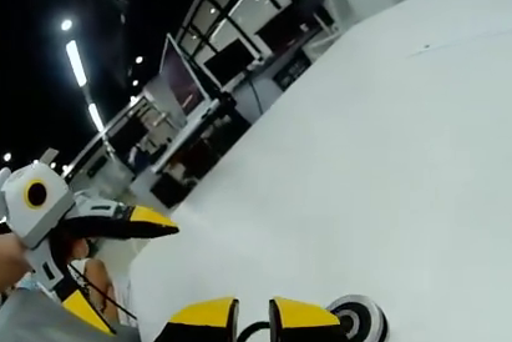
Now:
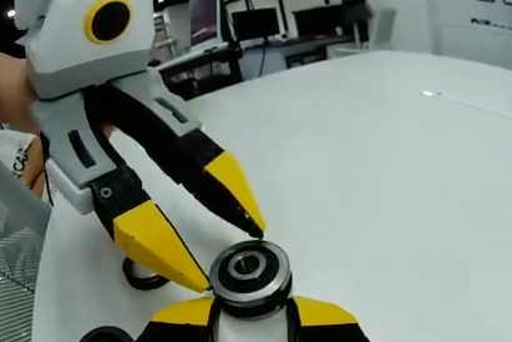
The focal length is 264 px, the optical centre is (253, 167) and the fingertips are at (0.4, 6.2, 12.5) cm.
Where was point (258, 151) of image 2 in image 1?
[282, 188]
